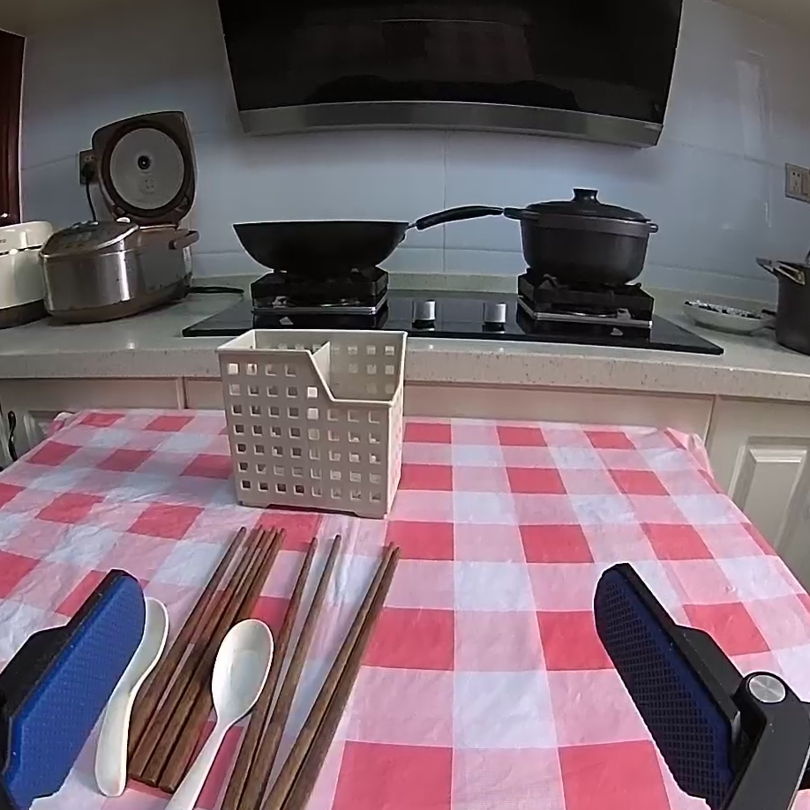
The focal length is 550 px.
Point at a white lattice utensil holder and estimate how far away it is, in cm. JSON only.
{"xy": [310, 400], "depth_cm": 43.5}
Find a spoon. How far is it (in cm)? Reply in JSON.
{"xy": [241, 663], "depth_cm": 29.0}
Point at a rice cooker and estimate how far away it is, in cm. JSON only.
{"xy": [1, 272], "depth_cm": 92.4}
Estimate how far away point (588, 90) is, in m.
0.881
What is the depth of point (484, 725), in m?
0.259
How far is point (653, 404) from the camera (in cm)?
65.0
